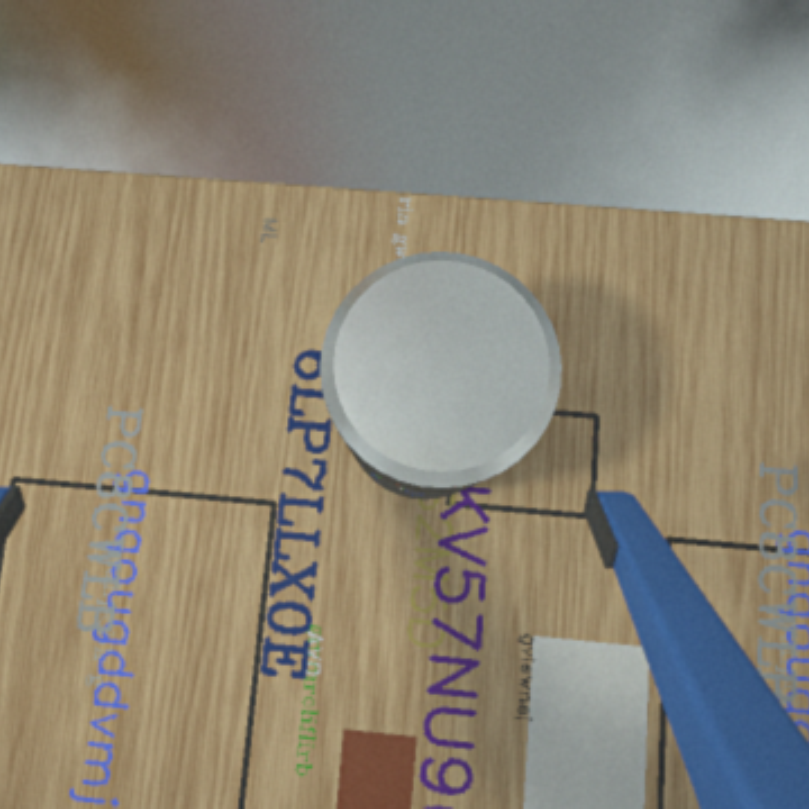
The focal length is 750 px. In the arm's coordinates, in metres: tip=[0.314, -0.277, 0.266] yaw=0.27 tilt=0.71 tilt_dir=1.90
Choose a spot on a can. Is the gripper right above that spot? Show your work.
Can: pixel (439, 374)
Spot straight below the gripper: (356, 510)
Gap right in the picture ≈ 0.027 m
Gap up in the picture ≈ 0.035 m
Picture right, in the arm's axes = (cos(yaw), sin(yaw)) = (cos(0.27), sin(0.27)) = (0.964, 0.267)
Picture up, in the arm's axes = (-sin(yaw), cos(yaw)) = (-0.267, 0.964)
Move = gap right * picture right + gap up * picture up = 0.027 * (0.964, 0.267) + 0.035 * (-0.267, 0.964) = (0.017, 0.041) m
Target = tip + move = (0.314, -0.277) + (0.017, 0.041) = (0.331, -0.236) m
Length of the move = sqrt(0.017^2 + 0.041^2) = 0.044 m
Lined up (within 0.02 m)? 0.044 >= 0.02, so no
